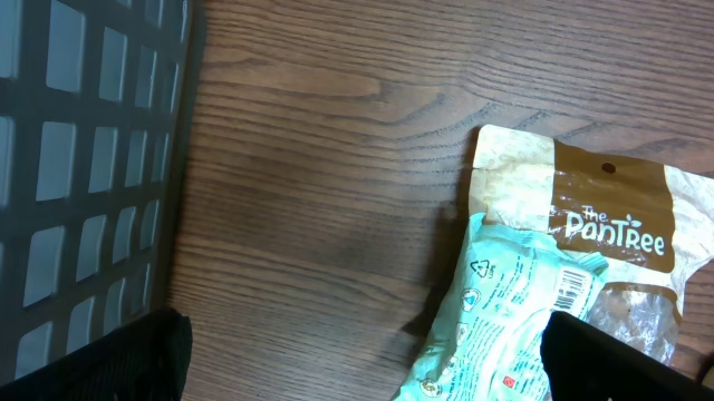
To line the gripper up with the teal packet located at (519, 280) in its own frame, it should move 8.1 cm to the right and 4.3 cm down.
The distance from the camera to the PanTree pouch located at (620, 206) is 19.5 cm.
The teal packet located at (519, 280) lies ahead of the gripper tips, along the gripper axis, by 7.4 cm.
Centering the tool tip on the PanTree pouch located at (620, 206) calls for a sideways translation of 14.4 cm to the right.
